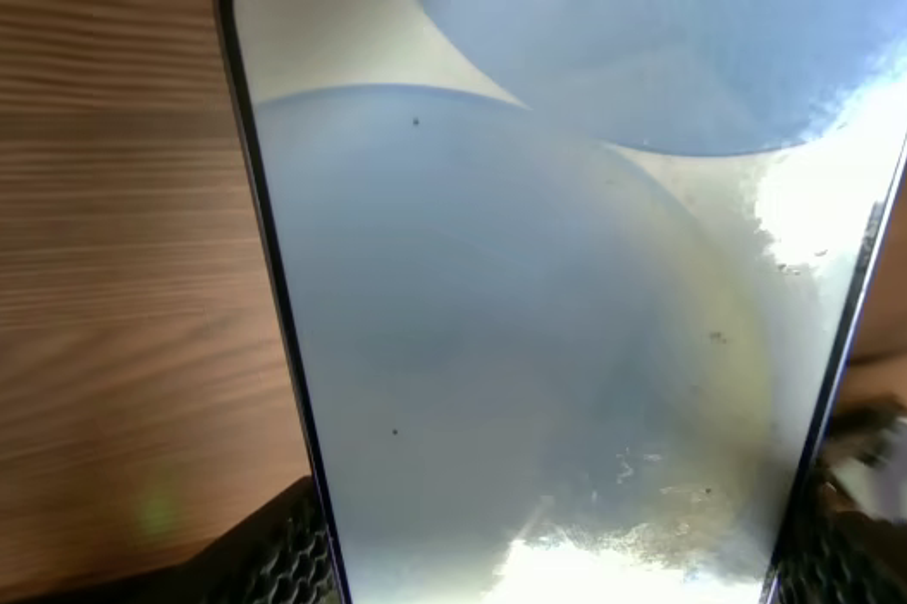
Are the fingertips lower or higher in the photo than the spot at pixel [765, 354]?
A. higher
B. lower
B

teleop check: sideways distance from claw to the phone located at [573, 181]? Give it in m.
0.006 m to the right.

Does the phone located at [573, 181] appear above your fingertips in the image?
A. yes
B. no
A

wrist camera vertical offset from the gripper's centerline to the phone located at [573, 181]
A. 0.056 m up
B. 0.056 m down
A

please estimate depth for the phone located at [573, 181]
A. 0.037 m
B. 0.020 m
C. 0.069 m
C

